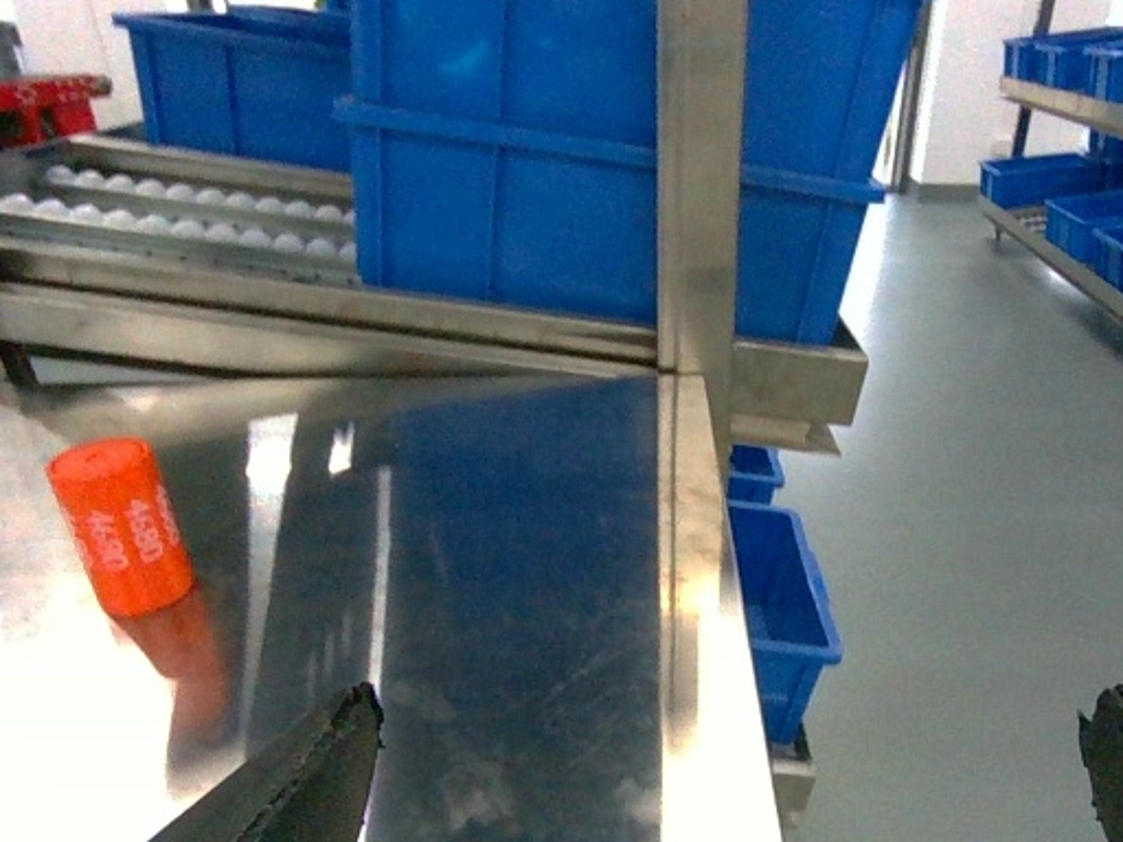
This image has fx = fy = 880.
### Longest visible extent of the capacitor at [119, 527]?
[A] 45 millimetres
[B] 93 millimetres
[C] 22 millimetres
[B] 93 millimetres

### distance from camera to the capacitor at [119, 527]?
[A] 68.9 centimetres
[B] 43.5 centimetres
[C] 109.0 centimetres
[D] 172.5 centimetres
[B] 43.5 centimetres

